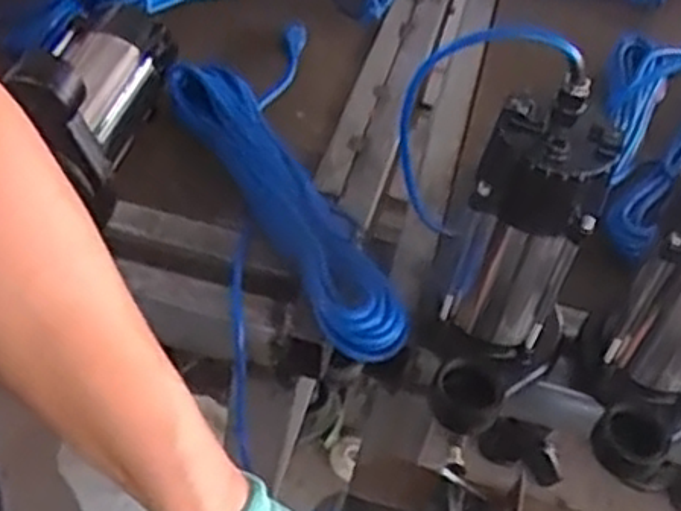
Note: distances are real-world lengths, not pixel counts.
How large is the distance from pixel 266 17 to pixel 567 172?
524mm

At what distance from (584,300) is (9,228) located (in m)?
0.532

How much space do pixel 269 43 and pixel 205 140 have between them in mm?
204

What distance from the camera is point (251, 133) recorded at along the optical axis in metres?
0.867

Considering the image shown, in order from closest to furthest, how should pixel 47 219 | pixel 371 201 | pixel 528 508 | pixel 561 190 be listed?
1. pixel 47 219
2. pixel 561 190
3. pixel 528 508
4. pixel 371 201

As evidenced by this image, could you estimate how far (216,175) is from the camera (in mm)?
873

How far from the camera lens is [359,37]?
1.080 meters

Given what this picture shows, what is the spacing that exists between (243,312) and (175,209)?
138 millimetres

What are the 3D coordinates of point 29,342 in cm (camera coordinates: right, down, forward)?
(-14.7, 4.1, 45.5)

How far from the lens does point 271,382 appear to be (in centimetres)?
81.8

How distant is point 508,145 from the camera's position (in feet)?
2.101

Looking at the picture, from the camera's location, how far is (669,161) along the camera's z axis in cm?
91.3

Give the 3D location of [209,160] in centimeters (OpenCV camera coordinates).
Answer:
(-12.1, -8.8, 88.2)

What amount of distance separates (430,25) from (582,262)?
382mm

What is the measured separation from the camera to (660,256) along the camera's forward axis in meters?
0.655

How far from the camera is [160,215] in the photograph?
2.742ft

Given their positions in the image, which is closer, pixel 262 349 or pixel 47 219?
pixel 47 219

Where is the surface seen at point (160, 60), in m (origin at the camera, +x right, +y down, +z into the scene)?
(-0.168, -0.182, 0.893)

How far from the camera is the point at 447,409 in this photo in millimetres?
727

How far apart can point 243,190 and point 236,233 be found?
53 mm

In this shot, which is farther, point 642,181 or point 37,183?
point 642,181

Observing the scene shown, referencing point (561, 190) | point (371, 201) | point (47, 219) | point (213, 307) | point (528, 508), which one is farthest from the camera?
point (371, 201)

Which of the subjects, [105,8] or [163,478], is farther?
[105,8]
